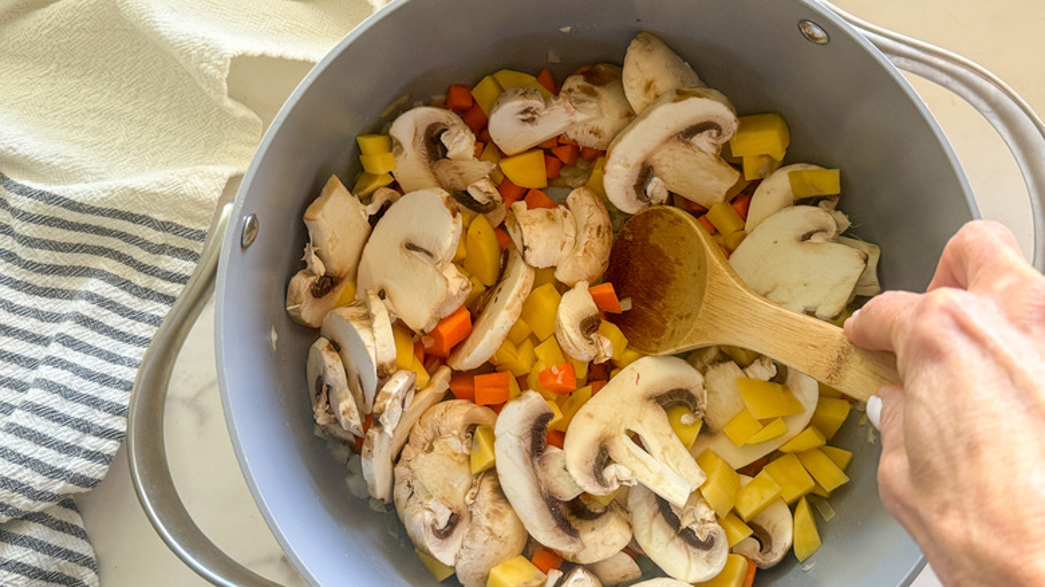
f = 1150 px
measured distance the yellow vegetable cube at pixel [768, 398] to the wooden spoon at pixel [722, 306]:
3.8 cm
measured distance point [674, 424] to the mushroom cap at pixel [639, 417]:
1.6 cm
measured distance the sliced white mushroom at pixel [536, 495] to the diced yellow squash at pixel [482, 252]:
8.6 cm
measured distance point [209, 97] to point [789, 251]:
21.8 cm
